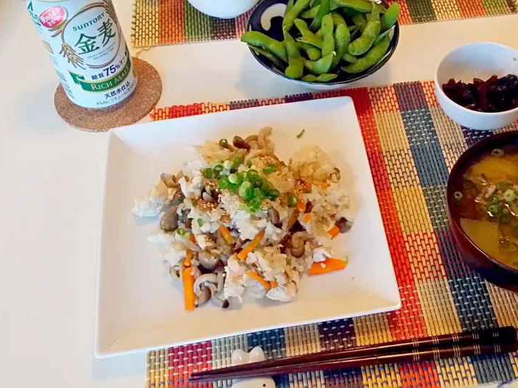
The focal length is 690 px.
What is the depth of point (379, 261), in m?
0.48
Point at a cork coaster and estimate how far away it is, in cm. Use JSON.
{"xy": [116, 111], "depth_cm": 58.2}
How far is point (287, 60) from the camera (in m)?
0.57
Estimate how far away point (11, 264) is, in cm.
50.4
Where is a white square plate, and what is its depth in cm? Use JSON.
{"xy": [149, 280], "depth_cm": 48.0}
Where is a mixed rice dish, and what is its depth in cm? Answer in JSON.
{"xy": [247, 220], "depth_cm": 47.2}
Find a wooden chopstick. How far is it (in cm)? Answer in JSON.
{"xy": [382, 350], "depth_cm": 45.6}
